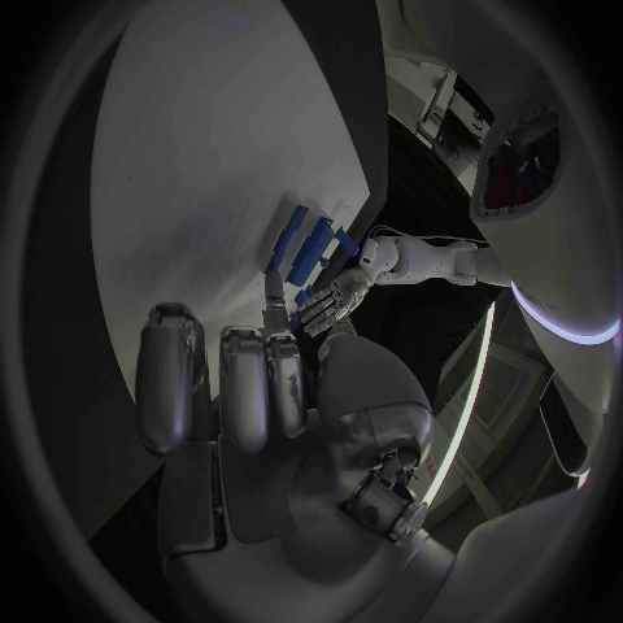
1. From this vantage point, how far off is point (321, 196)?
0.17 meters
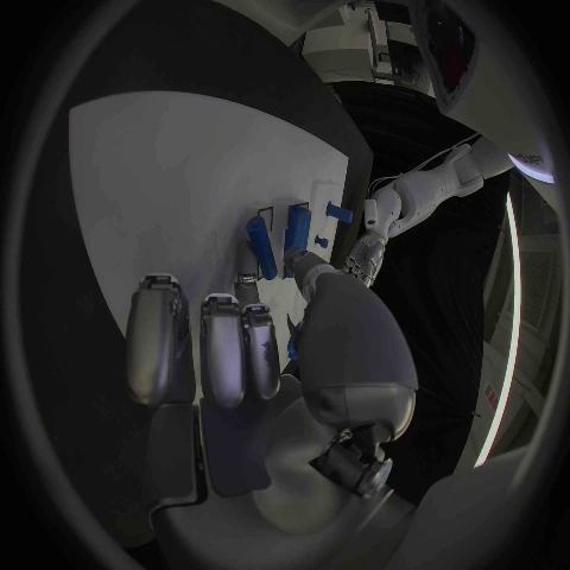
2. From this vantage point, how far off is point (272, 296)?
0.21 meters
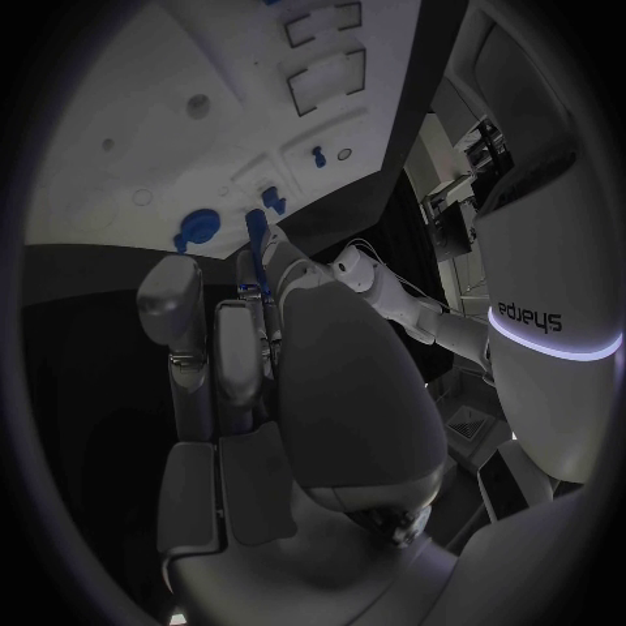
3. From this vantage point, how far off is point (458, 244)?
1.09 meters
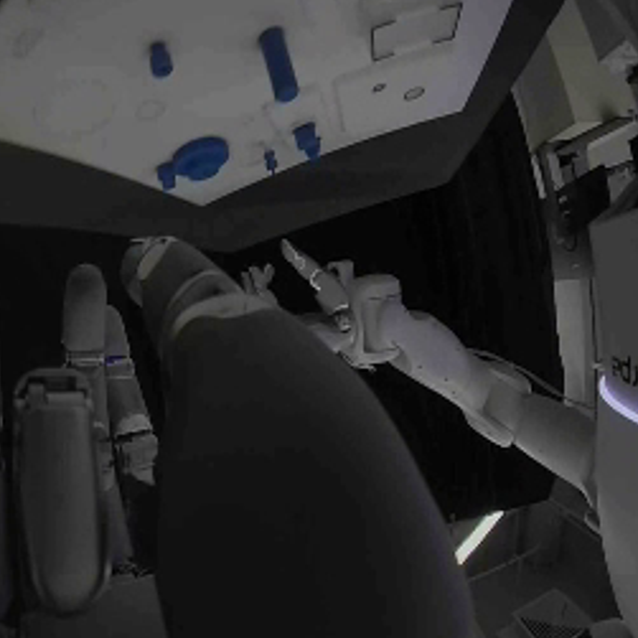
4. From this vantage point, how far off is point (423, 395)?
1.41 meters
